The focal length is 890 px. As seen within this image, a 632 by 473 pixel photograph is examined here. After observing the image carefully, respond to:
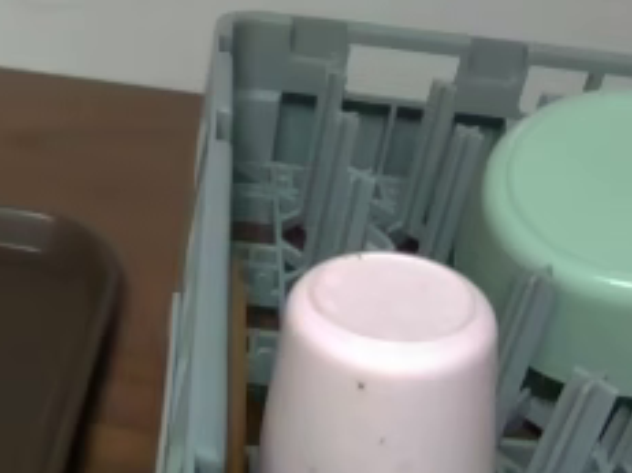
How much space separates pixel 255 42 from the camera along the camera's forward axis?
1.511ft

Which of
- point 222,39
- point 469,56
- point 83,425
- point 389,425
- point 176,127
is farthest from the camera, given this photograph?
point 176,127

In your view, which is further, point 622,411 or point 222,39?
point 222,39

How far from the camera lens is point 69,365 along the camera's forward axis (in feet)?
1.159

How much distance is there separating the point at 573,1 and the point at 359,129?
0.634ft

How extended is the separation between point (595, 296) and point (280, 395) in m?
0.115

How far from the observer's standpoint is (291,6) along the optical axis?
587mm

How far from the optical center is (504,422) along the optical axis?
1.092 feet

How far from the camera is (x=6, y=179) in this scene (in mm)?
474

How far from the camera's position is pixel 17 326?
0.368 m

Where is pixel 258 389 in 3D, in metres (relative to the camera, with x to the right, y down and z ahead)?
(-0.024, 0.060, 0.352)

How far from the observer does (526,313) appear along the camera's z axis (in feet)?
1.016

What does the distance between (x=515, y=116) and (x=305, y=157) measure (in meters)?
0.112

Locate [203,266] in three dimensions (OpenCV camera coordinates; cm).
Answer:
(-3.3, 0.9, 25.5)

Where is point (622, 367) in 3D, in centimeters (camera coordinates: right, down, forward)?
(10.0, 4.4, 31.8)

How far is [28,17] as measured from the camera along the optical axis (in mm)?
580

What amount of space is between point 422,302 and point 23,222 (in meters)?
0.240

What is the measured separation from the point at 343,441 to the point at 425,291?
0.158ft

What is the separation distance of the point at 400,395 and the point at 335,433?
22 mm

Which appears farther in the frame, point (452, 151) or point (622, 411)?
point (452, 151)

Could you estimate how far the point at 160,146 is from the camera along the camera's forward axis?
540 millimetres

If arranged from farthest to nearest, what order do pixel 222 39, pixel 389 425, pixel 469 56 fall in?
pixel 469 56 > pixel 222 39 > pixel 389 425

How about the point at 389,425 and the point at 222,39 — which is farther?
the point at 222,39
